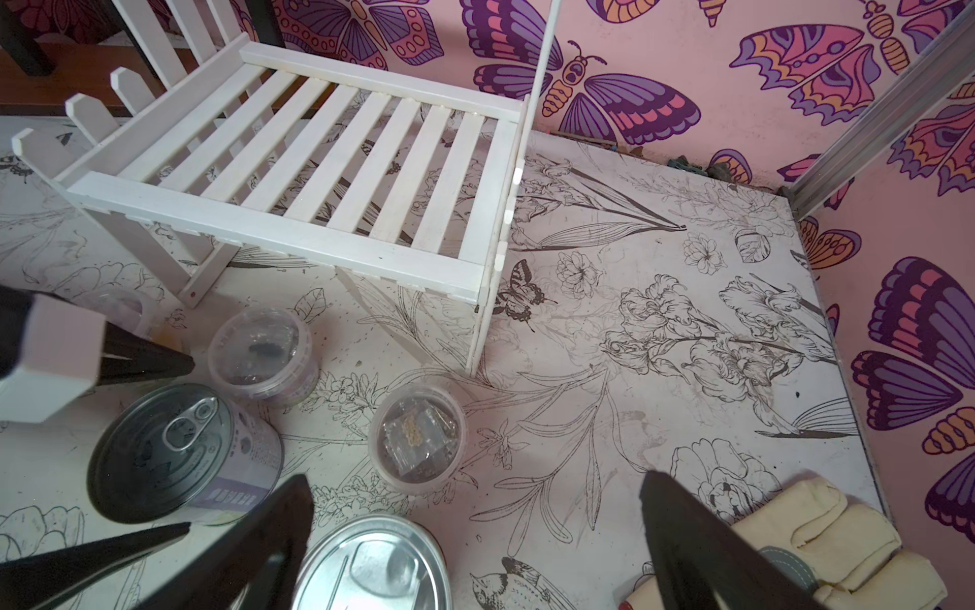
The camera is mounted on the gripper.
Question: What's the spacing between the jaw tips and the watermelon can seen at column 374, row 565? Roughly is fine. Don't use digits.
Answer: ten centimetres

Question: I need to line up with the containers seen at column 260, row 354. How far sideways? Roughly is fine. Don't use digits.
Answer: left: seventeen centimetres

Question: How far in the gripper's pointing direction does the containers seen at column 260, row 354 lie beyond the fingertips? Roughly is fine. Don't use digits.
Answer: fifteen centimetres

